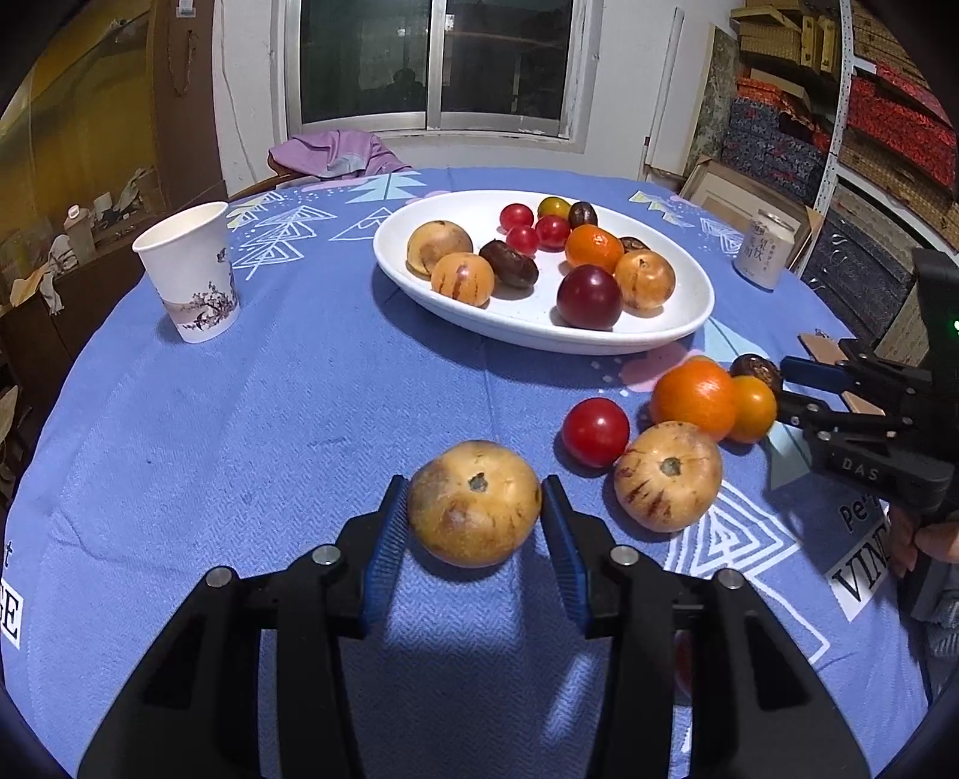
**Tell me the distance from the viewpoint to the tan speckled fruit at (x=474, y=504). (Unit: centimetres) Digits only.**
10.1

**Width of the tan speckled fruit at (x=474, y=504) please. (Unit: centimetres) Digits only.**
4.1

